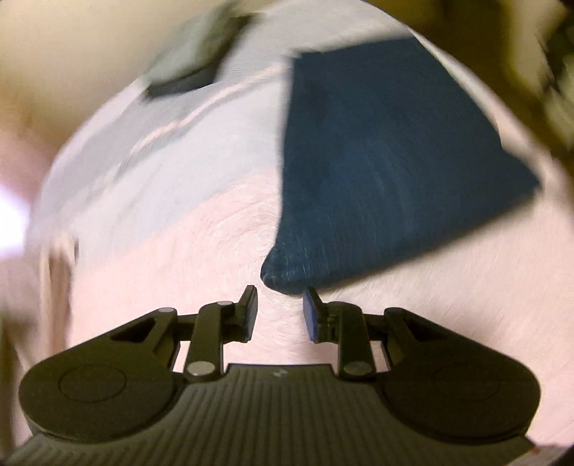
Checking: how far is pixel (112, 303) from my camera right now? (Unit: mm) around 319 millimetres
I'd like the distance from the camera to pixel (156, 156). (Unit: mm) around 428 millimetres
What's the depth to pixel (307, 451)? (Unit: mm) around 37 millimetres
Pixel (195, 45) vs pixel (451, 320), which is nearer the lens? pixel (451, 320)
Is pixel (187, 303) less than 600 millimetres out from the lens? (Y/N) Y
